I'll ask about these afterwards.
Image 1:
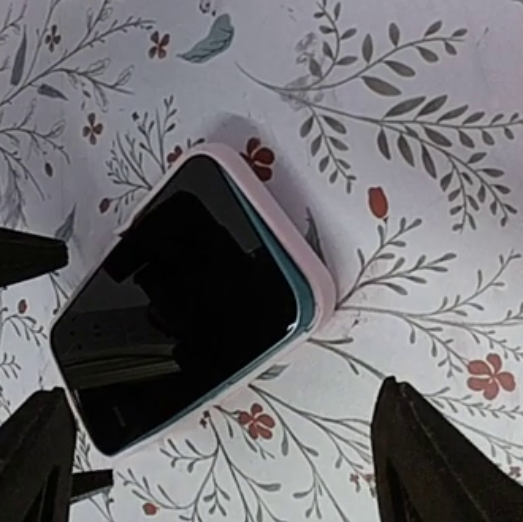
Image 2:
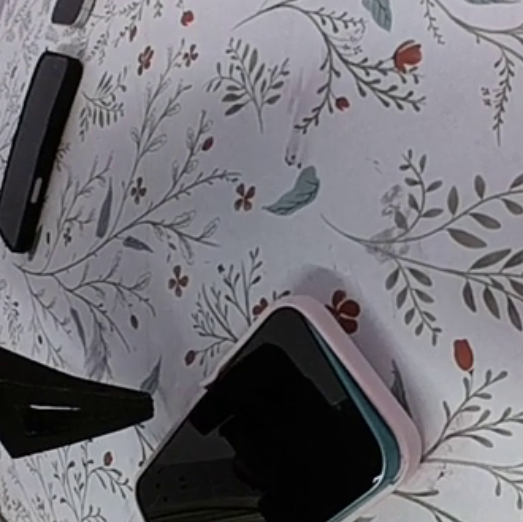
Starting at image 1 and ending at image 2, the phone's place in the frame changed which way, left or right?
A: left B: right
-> B: right
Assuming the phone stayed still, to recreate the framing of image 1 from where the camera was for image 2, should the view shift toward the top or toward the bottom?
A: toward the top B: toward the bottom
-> B: toward the bottom
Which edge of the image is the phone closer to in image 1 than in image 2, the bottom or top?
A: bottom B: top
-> B: top
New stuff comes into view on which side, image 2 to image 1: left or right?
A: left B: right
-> B: right
